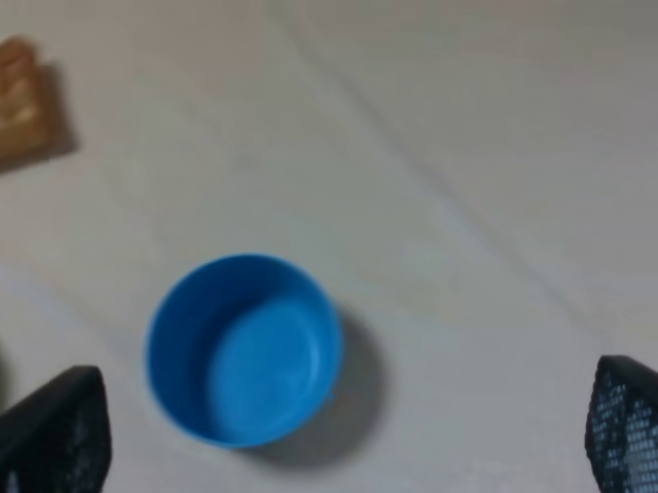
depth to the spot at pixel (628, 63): 522 millimetres
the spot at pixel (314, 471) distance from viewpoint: 391 millimetres
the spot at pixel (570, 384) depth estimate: 421 millimetres
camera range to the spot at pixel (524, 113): 498 millimetres
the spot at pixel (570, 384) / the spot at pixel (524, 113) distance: 212 millimetres
